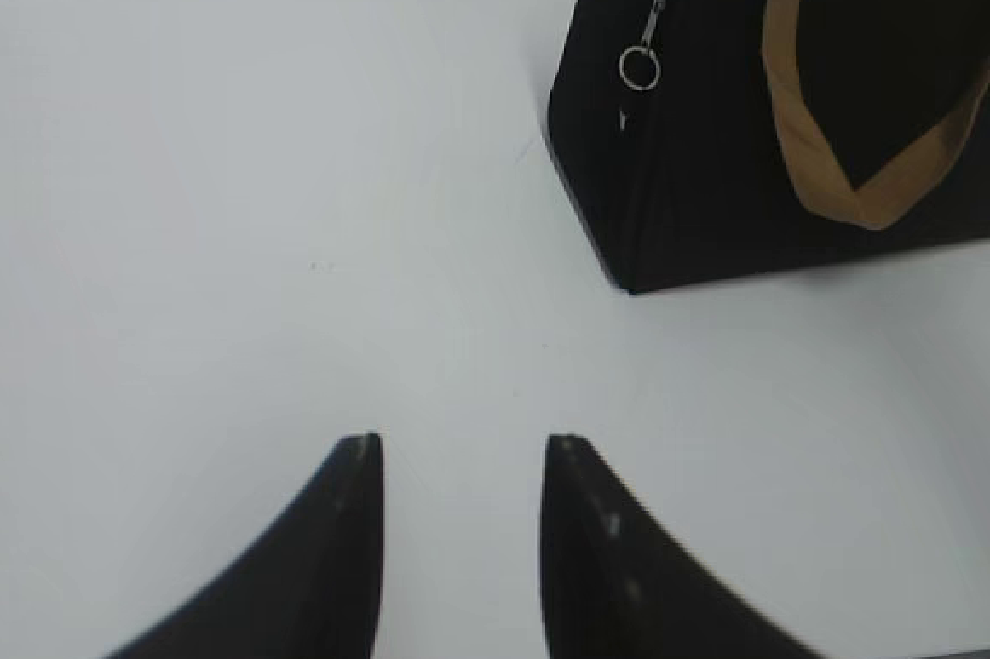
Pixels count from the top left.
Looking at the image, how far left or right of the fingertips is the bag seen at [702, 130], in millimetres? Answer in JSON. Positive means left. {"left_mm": -110}
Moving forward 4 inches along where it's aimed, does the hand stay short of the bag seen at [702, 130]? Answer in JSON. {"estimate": true}
